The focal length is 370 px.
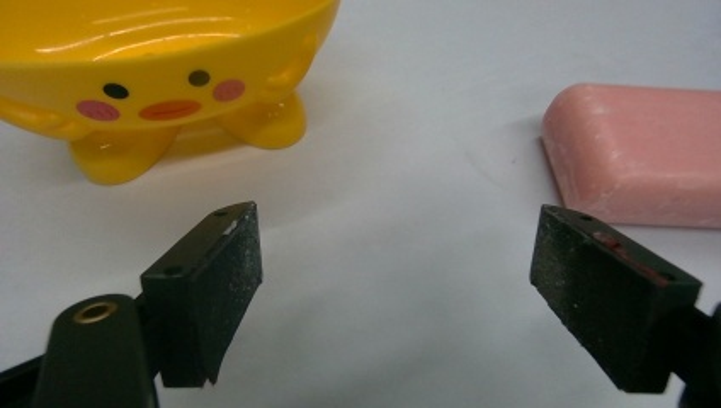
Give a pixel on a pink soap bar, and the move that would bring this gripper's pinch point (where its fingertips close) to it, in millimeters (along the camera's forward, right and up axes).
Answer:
[636, 153], offset (11, 84, 23)

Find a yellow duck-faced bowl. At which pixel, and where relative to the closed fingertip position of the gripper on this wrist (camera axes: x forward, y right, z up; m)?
[160, 68], offset (-0.019, -0.061, 0.041)

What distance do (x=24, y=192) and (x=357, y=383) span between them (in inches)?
5.31

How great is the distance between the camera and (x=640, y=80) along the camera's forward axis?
191 millimetres

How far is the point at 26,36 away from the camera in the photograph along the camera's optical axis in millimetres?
120

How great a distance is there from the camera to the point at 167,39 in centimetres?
14.1

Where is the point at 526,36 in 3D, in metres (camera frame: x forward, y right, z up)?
(0.206, 0.094, 0.094)

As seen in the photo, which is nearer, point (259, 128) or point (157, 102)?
point (157, 102)

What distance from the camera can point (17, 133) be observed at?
0.145 m

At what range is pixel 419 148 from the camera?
0.509 feet

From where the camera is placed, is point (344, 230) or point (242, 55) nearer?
point (242, 55)

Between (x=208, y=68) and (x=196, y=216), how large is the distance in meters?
0.055

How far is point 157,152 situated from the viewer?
0.140 meters

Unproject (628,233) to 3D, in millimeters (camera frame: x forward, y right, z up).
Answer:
(139, 103, -12)

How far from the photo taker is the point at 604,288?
0.072 metres

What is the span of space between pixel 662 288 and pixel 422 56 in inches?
6.21

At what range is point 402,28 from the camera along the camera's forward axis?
0.661 feet

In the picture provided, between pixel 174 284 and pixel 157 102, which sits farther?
pixel 157 102

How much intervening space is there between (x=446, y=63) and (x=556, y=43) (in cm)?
7.1
